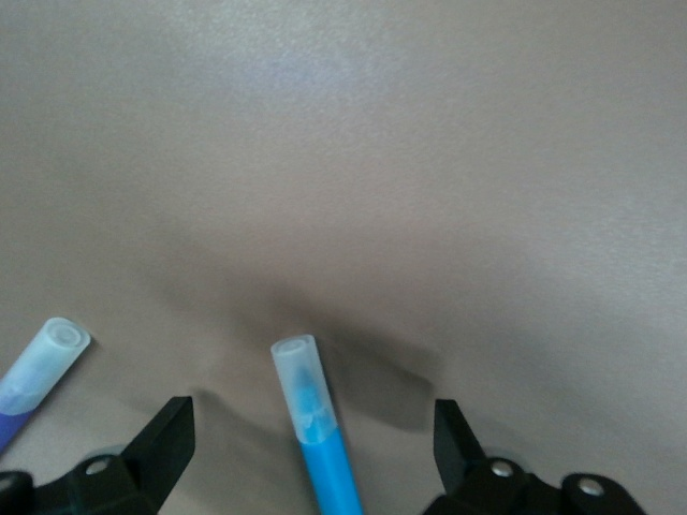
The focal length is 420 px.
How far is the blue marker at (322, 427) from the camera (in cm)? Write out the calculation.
Real size ≈ 1.6 cm
Edge pixels: (295, 435), (338, 423)
Size in the image = √((338 − 295)² + (435 − 423)²) = 45 px
Distance from the camera = focal length × real size ÷ size in the image = 420 × 1.6 ÷ 45 = 14.9 cm
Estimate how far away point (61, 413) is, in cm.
16.0
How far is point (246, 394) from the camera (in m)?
0.15
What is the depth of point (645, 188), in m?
0.13
